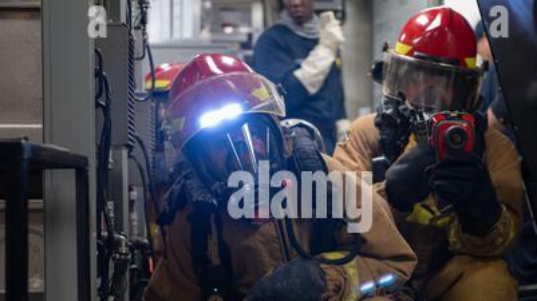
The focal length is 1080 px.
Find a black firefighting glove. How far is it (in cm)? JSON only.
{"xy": [283, 294], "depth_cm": 306.6}
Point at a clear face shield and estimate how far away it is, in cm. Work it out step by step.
Location: (431, 84)
Endpoints: (383, 74), (478, 94)
Apparent size = √((478 − 383)² + (94 − 74)²) = 97 px
True size ≈ 30.5 cm
Distance = focal length × true size / apparent size = 1080 × 30.5 / 97 = 339.6 cm
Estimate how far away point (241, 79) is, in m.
3.251
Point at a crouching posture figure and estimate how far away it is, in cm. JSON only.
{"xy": [446, 194], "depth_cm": 320.9}
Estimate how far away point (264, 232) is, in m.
3.191
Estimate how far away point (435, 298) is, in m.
3.440
